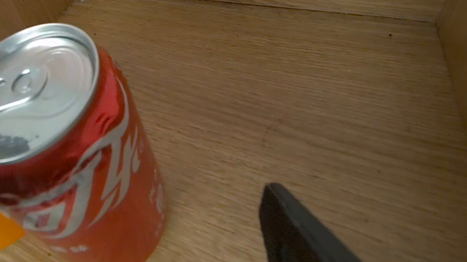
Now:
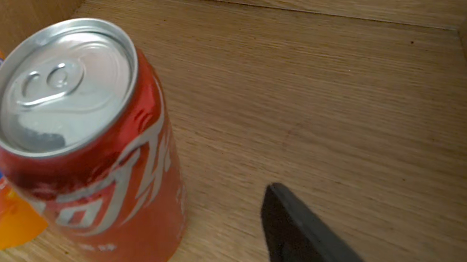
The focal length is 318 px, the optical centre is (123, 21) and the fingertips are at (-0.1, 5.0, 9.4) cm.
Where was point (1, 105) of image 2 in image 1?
out of view
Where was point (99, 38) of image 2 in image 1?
[65, 42]
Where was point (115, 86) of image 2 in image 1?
[77, 90]
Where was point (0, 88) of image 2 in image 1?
out of view
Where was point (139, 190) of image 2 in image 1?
[104, 191]
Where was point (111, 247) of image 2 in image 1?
[83, 248]
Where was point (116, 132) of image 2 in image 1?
[76, 136]
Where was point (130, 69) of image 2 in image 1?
[93, 73]
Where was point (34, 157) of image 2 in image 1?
out of view
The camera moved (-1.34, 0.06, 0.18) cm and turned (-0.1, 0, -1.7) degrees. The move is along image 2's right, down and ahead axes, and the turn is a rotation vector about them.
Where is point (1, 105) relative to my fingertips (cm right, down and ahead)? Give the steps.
In image 1: out of view, so can't triangulate
Depth by eye ≈ 10.9 cm
Right of the camera ≈ -4.2 cm
Down from the camera ≈ 2.7 cm
From the fingertips = (right, down, depth) − fingertips = (-4.2, 2.7, 10.9) − (-0.1, 5.0, 9.4) = (-4.1, -2.3, 1.5) cm
Would closing now pinch that exact spot? no
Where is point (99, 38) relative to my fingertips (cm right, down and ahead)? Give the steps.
In image 1: (65, 42)
Lens distortion: small
Corrected for the turn = (65, 42) rotated by (0.1, 0, 1.7) degrees = (64, 40)
Disparity in x = 64 − 99 = -35 px
Pixels from centre = 64 − 123 = -59 px
Depth = (focal length × move right − pixels from centre × move ahead) ÷ disparity = (318 × (-1.34) − (-59) × 0.18) ÷ (-35) = (-426.12 − (-10.62)) ÷ (-35) = -415.5 ÷ (-35) = 11.9 cm
Right of the camera = (x − centre x) × depth ÷ focal length = (99 − 123) × 11.9 ÷ 318 = -0.9 cm
Down from the camera = (y − centre y) × depth ÷ focal length = (38 − 21) × 11.9 ÷ 318 = 0.6 cm
From the fingertips = (right, down, depth) − fingertips = (-0.9, 0.6, 11.9) − (-0.1, 5.0, 9.4) = (-0.8, -4.4, 2.5) cm
Would closing now pinch that exact spot? no
